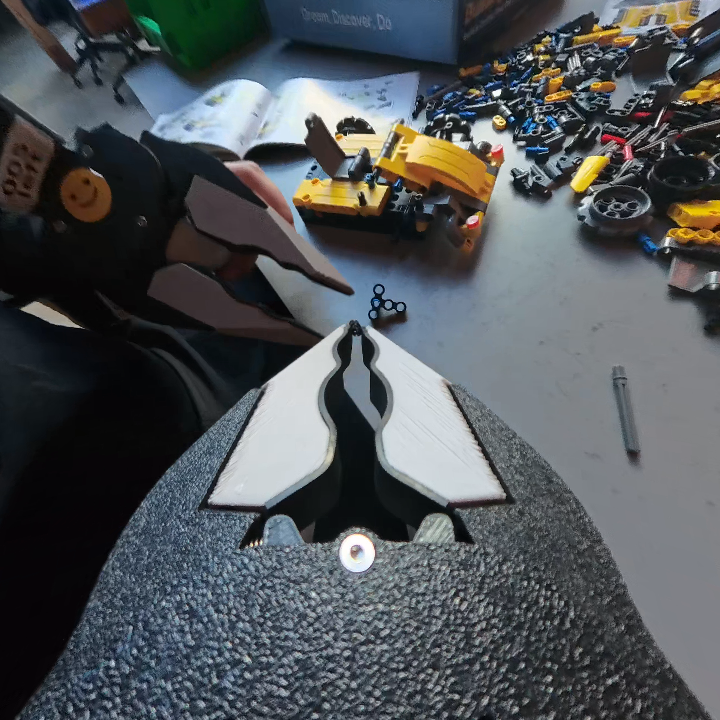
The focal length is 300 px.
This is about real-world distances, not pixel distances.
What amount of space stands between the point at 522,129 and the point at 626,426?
25.2 centimetres

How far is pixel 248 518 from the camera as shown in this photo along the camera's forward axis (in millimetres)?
60

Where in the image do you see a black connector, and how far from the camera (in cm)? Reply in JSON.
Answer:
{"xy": [383, 303], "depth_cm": 19.6}

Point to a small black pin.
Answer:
(354, 326)

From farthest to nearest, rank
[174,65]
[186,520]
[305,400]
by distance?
[174,65]
[305,400]
[186,520]

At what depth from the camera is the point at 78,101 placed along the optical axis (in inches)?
110.59

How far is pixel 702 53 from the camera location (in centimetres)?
23.4

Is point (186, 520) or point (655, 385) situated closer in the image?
point (186, 520)

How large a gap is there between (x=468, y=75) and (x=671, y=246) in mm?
263

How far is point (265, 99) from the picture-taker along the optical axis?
370 mm

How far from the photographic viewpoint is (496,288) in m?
0.20

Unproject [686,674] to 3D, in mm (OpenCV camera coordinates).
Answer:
(117, 113, 108)

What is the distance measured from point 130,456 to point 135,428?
0.074 feet

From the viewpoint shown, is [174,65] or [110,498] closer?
[110,498]

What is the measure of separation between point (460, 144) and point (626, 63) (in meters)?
0.20

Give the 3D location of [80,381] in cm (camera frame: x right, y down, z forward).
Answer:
(-20.7, 1.6, 22.4)

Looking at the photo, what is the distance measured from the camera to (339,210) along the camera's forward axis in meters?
0.22

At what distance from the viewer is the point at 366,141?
0.23m

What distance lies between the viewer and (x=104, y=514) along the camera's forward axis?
0.640 feet
